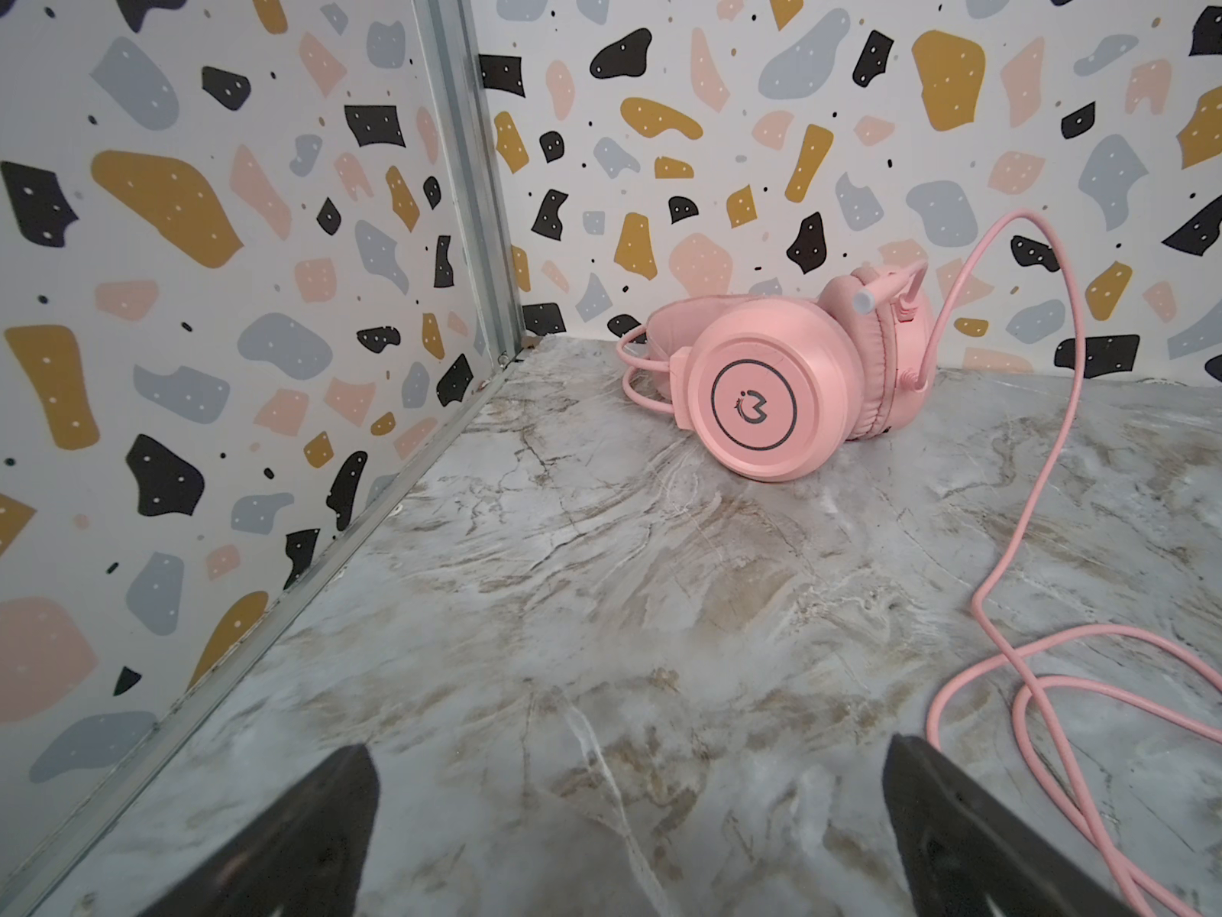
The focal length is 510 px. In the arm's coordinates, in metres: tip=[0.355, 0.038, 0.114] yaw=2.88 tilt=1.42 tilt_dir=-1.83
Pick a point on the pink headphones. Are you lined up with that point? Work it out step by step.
Pink headphones: pixel (767, 398)
Spot straight below the gripper: below the picture
Error right in the picture ≈ 0.076 m
Error up in the picture ≈ 0.210 m
Picture right, in the arm's axes = (cos(yaw), sin(yaw)) = (cos(2.88), sin(2.88)) = (-0.966, 0.259)
Picture up, in the arm's axes = (-sin(yaw), cos(yaw)) = (-0.259, -0.966)
Move = error right × picture right + error up × picture up = 0.076 × (-0.966, 0.259) + 0.210 × (-0.259, -0.966) = (-0.128, -0.183) m
Target = tip + move = (0.355, 0.038) + (-0.128, -0.183) = (0.227, -0.145) m
Distance to move = √((-0.128)² + (-0.183)²) = 0.223 m
Lined up (within 0.02 m)? 0.223 ≥ 0.02, so no
